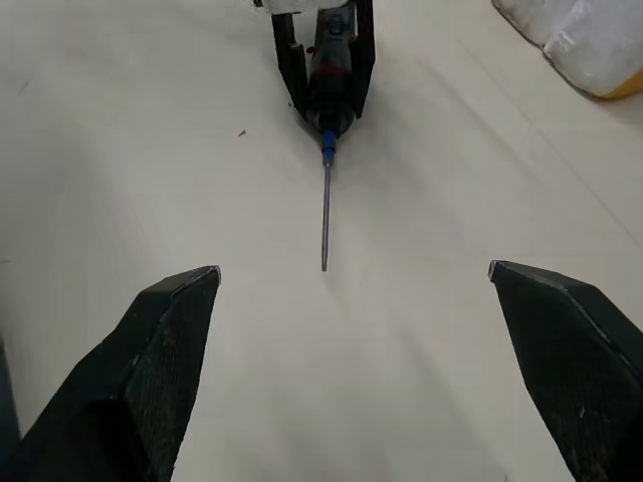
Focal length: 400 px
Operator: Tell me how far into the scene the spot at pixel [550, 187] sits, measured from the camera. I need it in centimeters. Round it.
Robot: About 30 cm.
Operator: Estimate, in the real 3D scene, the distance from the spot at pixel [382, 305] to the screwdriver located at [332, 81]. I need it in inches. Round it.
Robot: 6 in
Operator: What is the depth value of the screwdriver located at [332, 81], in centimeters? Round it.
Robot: I'd estimate 26 cm.
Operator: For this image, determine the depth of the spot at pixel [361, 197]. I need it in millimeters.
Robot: 269 mm, roughly.
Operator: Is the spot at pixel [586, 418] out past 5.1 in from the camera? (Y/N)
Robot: N
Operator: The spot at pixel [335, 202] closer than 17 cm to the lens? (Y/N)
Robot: N
